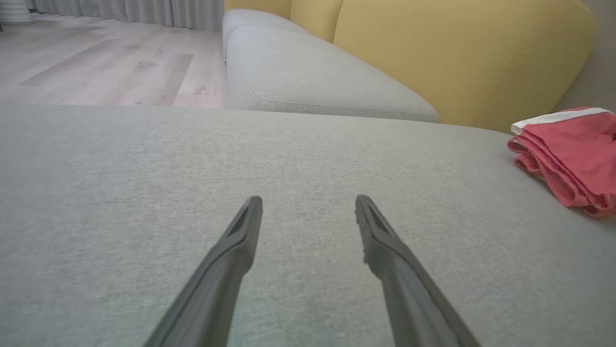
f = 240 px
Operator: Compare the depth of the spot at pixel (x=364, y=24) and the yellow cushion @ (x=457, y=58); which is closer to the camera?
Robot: The yellow cushion @ (x=457, y=58) is the nearer one.
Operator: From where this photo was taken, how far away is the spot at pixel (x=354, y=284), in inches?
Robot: Depth: 5.5 inches.
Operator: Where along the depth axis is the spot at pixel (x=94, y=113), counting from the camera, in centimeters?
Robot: It's about 25.5 centimeters away.
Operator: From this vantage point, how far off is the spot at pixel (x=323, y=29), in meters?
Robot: 1.534 meters or so.
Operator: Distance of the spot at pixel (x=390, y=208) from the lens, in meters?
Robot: Around 0.198 meters.
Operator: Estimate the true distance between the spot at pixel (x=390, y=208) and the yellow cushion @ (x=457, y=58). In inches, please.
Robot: Roughly 27.4 inches in a straight line.
